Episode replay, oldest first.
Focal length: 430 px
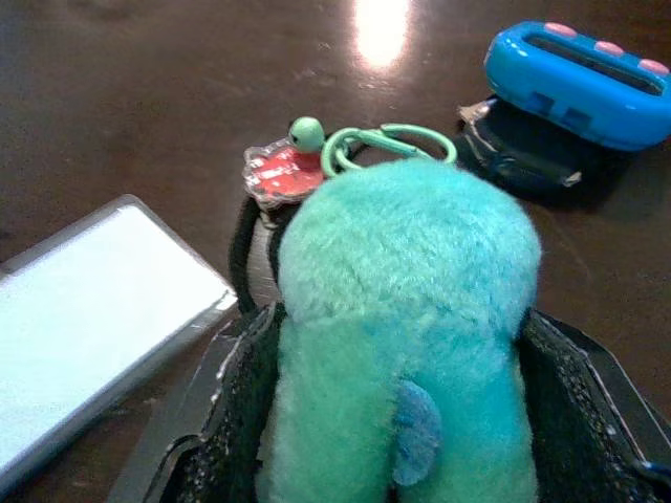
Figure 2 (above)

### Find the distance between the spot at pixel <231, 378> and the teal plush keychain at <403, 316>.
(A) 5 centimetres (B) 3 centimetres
(B)

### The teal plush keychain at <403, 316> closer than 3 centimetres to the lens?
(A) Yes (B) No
(B)

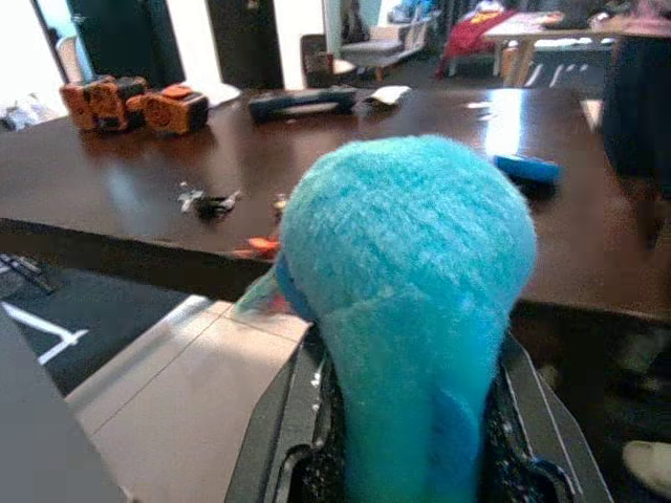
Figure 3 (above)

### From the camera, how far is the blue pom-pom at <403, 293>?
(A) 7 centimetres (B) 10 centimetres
(A)

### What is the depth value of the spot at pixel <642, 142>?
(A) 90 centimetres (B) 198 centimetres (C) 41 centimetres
(A)

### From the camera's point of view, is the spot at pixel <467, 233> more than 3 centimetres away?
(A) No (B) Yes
(B)

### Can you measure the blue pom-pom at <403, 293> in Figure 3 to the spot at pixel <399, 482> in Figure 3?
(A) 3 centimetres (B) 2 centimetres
(A)

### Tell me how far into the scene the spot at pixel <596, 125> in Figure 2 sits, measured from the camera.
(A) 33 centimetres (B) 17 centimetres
(B)

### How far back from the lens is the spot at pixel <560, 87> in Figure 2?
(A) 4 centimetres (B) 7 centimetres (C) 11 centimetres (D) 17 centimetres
(D)

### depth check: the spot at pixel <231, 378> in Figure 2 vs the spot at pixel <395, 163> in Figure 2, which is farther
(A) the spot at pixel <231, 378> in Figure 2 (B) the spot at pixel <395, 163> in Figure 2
(B)

